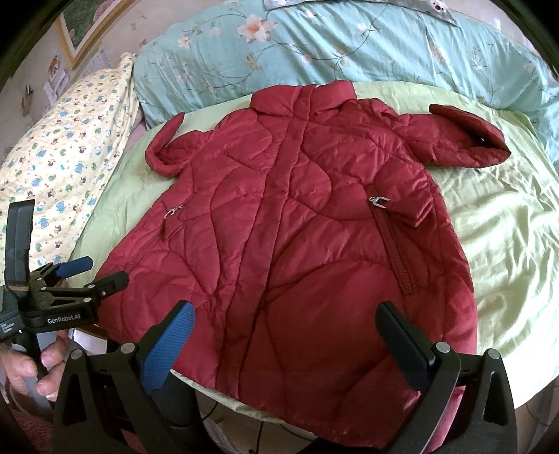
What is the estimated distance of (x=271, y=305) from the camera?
0.23 meters

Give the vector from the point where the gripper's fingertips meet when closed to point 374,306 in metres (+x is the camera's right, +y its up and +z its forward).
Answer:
(0.080, -0.023, 0.046)

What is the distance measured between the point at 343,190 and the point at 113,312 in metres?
0.38

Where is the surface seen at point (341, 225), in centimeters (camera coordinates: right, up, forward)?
(7.0, 1.7, 25.8)

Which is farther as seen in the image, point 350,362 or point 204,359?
point 204,359

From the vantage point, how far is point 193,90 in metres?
0.58

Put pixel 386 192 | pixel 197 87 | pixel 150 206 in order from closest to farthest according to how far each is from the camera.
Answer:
pixel 386 192 < pixel 150 206 < pixel 197 87

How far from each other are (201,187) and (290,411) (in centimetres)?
37.1

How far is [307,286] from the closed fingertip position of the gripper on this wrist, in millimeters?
97

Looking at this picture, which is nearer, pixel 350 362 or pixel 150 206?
pixel 350 362

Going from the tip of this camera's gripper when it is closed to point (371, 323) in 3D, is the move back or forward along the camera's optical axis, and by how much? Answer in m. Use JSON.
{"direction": "forward", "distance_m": 0.035}

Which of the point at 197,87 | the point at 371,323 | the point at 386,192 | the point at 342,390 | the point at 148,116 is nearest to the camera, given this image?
the point at 342,390

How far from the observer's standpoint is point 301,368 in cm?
17.0

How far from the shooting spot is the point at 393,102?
0.42m

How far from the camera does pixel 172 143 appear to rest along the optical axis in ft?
1.70

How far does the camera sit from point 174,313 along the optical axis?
0.304 feet

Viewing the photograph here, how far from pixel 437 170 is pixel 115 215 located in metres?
0.75

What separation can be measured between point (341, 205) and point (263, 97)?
0.40 meters

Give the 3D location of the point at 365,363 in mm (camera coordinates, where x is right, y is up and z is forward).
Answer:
(65, -97, 143)

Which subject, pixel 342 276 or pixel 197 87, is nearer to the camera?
pixel 342 276

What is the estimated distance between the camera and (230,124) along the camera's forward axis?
0.47 meters

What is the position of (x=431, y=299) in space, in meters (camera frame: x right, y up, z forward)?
(0.117, -0.047, 0.139)

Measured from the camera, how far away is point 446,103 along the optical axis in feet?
1.25

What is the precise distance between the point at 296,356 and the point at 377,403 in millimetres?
89

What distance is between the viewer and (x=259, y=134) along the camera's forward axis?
42.7 centimetres

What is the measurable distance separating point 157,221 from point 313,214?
0.906 ft

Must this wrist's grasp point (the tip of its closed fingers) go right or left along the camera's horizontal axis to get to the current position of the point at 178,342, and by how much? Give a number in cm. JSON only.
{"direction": "left", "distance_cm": 5.3}
